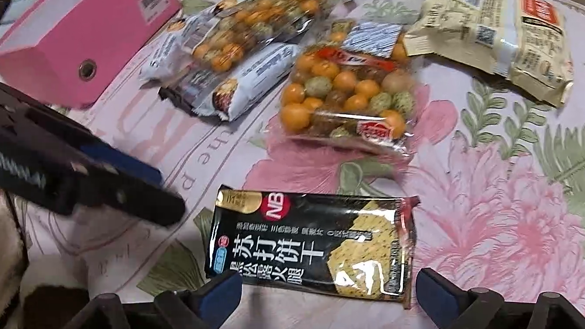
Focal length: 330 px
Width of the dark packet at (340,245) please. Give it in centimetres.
5.2
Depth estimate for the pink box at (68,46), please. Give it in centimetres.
22.9
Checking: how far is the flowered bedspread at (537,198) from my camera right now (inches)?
7.0
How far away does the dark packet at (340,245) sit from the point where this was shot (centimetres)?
16.7
